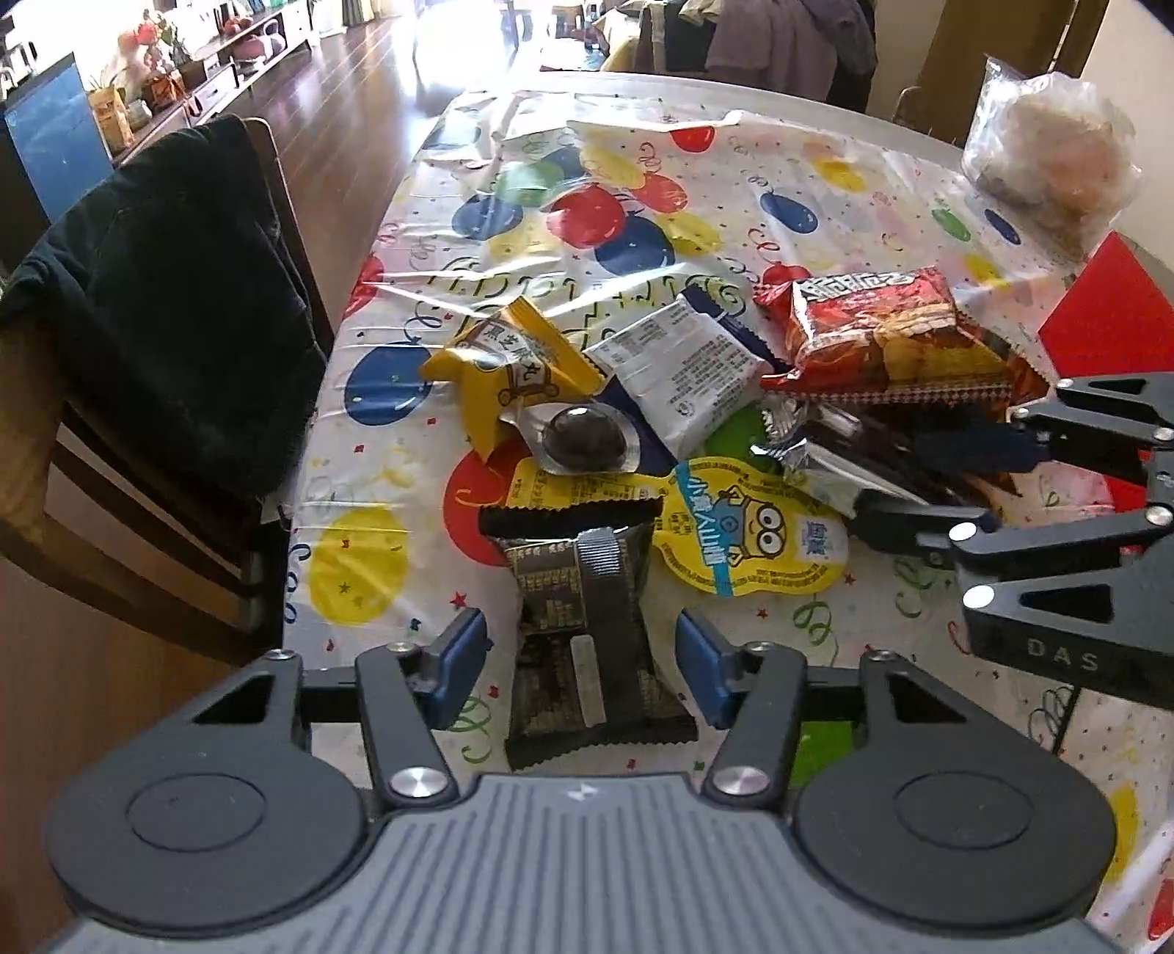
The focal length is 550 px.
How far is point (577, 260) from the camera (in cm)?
26.3
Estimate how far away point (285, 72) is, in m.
2.42
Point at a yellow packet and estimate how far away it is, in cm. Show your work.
Position in the image: (511, 359)
Endpoints: (461, 412), (563, 337)
Size in the image = sqrt((563 - 461)**2 + (412 - 337)**2) = 127 px
Real size ~ 5.0 cm
Distance = focal length * real size / size in the image = 550 * 5.0 / 127 = 21.7 cm
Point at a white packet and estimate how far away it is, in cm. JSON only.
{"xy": [687, 372], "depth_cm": 21.2}
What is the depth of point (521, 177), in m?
0.30
